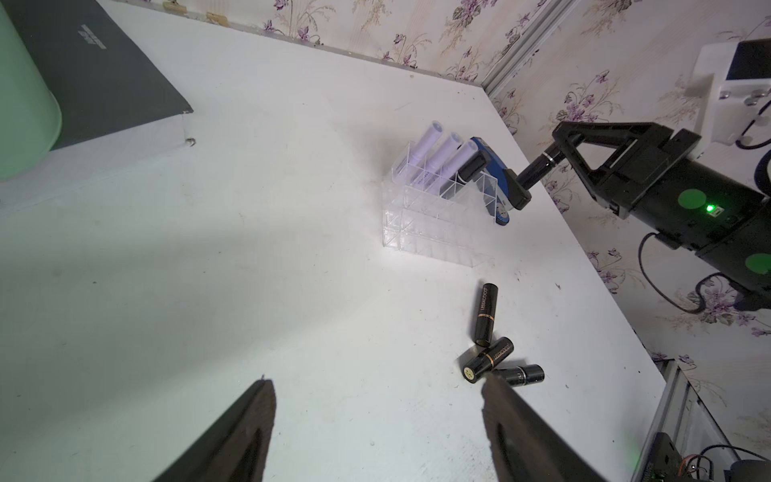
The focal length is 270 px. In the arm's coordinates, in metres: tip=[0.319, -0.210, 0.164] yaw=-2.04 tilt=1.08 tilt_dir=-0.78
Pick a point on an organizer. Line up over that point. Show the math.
Organizer: at (451, 216)
Where the gripper would land: (282, 399)
Offset right in the image ~ 0.205 m
Offset up in the image ~ 0.226 m
Image right, in the arm's axes = (cos(yaw), sin(yaw)) = (cos(-2.04), sin(-2.04)) = (-0.452, -0.892)
Image up, in the arm's axes = (-sin(yaw), cos(yaw)) = (0.892, -0.452)
Move = offset right * image right + offset up * image up = 0.205 * (-0.452, -0.892) + 0.226 * (0.892, -0.452) = (0.109, -0.285) m
Goal = tip + move = (0.319, -0.210) + (0.109, -0.285) = (0.428, -0.495) m
Length of the move = sqrt(0.109**2 + (-0.285)**2) = 0.305 m
Already lined up (within 0.02 m)? 0.305 >= 0.02, so no
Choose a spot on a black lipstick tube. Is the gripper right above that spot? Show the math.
Black lipstick tube: at (488, 300)
Where the gripper would land: (282, 399)
Offset right in the image ~ 0.234 m
Offset up in the image ~ 0.105 m
Image right, in the arm's axes = (cos(yaw), sin(yaw)) = (cos(-2.04), sin(-2.04)) = (-0.452, -0.892)
Image up, in the arm's axes = (-sin(yaw), cos(yaw)) = (0.892, -0.452)
Move = offset right * image right + offset up * image up = 0.234 * (-0.452, -0.892) + 0.105 * (0.892, -0.452) = (-0.012, -0.256) m
Goal = tip + move = (0.319, -0.210) + (-0.012, -0.256) = (0.307, -0.466) m
Length of the move = sqrt((-0.012)**2 + (-0.256)**2) = 0.256 m
Lined up (within 0.02 m)? 0.256 >= 0.02, so no
